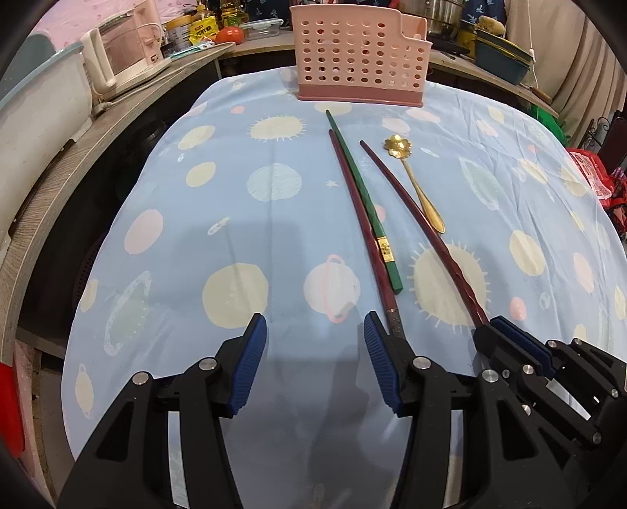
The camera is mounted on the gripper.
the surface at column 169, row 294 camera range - 14.8 centimetres
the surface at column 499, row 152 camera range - 22.0 centimetres
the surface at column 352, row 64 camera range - 23.8 centimetres
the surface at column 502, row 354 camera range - 9.3 centimetres
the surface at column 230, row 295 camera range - 14.8 centimetres
